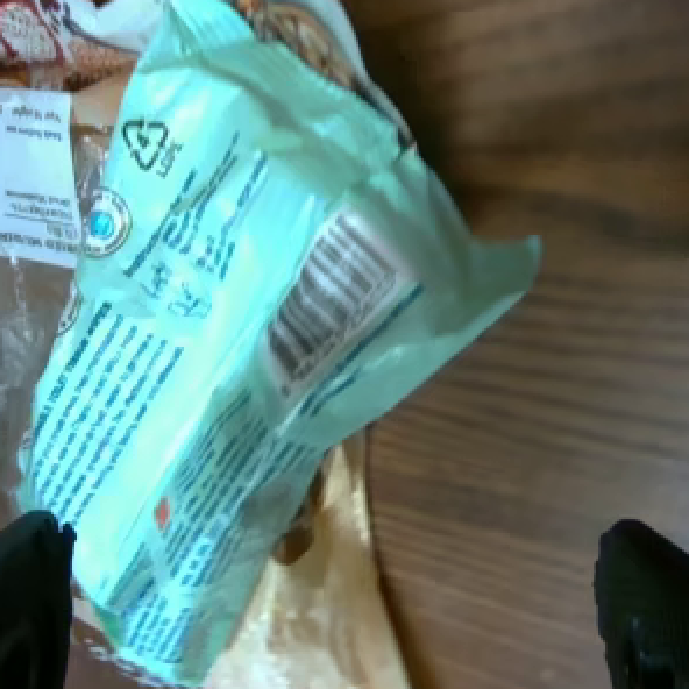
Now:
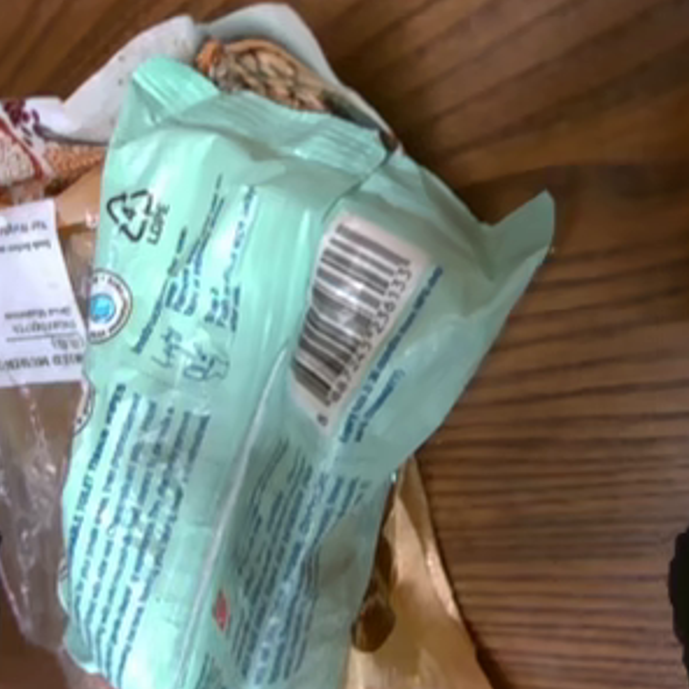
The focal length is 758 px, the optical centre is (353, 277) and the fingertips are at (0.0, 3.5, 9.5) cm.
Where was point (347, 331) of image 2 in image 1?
[325, 317]
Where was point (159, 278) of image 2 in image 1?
[161, 211]
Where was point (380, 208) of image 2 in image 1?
[381, 209]
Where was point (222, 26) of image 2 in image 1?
out of view
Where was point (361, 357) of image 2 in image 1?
[332, 345]
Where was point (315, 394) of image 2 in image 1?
[283, 365]
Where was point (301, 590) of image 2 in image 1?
[236, 522]
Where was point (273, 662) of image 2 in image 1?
[200, 571]
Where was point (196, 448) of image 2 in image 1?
[166, 373]
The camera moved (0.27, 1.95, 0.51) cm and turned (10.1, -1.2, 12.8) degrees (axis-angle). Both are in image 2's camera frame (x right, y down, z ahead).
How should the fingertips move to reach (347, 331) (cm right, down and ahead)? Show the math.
In image 1: (325, 317)
Lens distortion: small
With the camera's turn undone = (325, 317) rotated by (-10.1, 1.2, -12.8) degrees = (365, 456)
Shift in y = 456 - 331 = 125 px
Pixels from centre = 456 - 277 = 179 px
Depth = (focal length * move down - pixels from centre * move ahead) / shift = (758 * 1.95 - 179 * 0.51) / 125 = (1478.1 - 91.29) / 125 = 1386.81 / 125 = 11.1 cm
Right of the camera = (x - centre x) * depth / focal length = (347 - 353) * 11.1 / 758 = -0.1 cm
Down from the camera = (y - centre y) * depth / focal length = (331 - 277) * 11.1 / 758 = 0.8 cm
Offset = (right, down, depth) - fingertips = (-0.1, 0.8, 11.1) - (0.0, 3.5, 9.5) = (-0.1, -2.7, 1.6) cm
Would closing now pinch that exact spot? no
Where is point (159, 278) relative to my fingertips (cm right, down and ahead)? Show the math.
In image 1: (161, 211)
Lens distortion: small
With the camera's turn undone = (161, 211) rotated by (-10.1, 1.2, -12.8) degrees = (182, 386)
Shift in y = 386 - 278 = 108 px
Pixels from centre = 386 - 277 = 109 px
Depth = (focal length * move down - pixels from centre * move ahead) / shift = (758 * 1.95 - 109 * 0.51) / 108 = (1478.1 - 55.59) / 108 = 1422.51 / 108 = 13.2 cm
Right of the camera = (x - centre x) * depth / focal length = (159 - 353) * 13.2 / 758 = -3.4 cm
Down from the camera = (y - centre y) * depth / focal length = (278 - 277) * 13.2 / 758 = 0.0 cm
Offset = (right, down, depth) - fingertips = (-3.4, 0.0, 13.2) - (0.0, 3.5, 9.5) = (-3.4, -3.5, 3.7) cm
Would closing now pinch that exact spot? no
